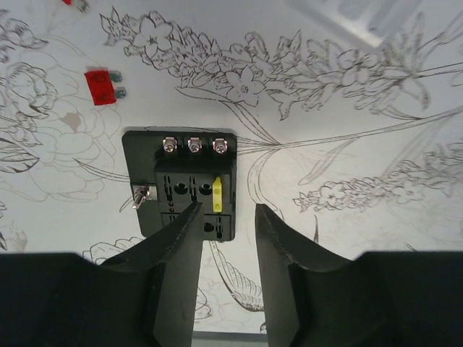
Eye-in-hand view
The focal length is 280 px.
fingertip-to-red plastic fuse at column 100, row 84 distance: 0.096 m
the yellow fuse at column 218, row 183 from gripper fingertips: 0.016 m
